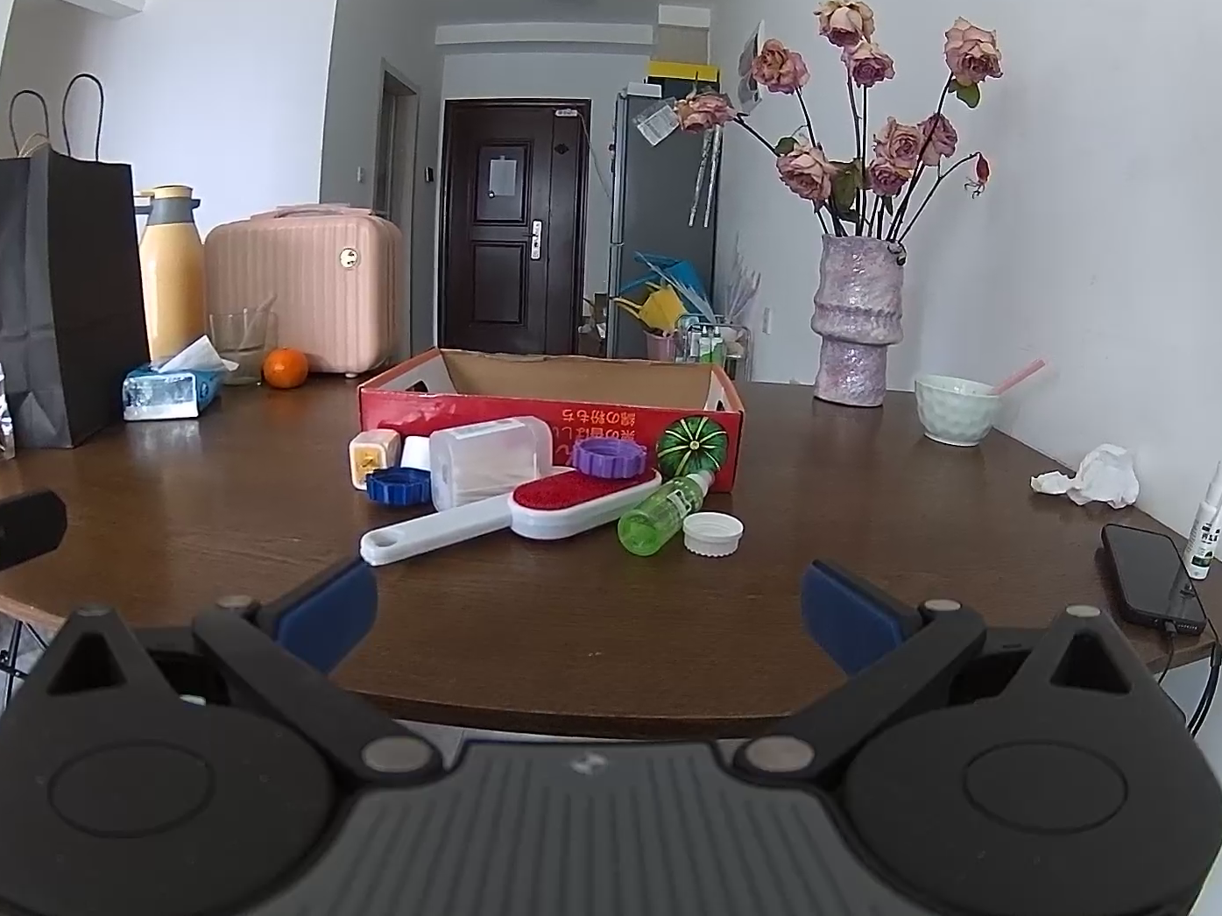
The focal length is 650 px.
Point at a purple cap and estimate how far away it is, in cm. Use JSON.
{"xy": [611, 459], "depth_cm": 45.0}
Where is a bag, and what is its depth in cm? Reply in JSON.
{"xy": [61, 269], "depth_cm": 49.8}
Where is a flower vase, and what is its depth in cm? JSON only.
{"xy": [859, 273], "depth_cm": 81.2}
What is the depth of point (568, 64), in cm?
460.7
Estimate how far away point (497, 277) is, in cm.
505.8
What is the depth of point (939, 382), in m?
0.75
